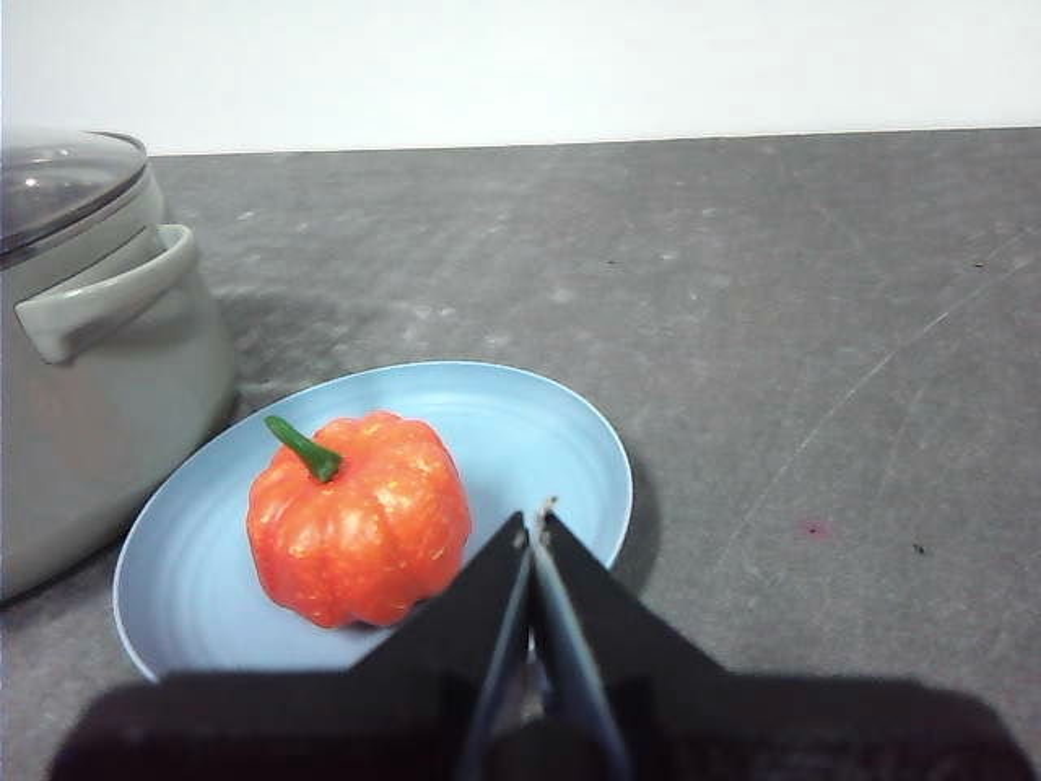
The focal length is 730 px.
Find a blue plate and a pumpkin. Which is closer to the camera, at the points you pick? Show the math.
Blue plate: at (537, 423), depth ≈ 34.8 cm
Pumpkin: at (360, 518), depth ≈ 24.3 cm
Comparison: 24.3 < 34.8
Answer: pumpkin
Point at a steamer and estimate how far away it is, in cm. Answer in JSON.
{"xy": [90, 360], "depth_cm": 27.7}
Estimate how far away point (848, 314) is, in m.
0.413
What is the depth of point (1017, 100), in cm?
63.7
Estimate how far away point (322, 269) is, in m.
0.563
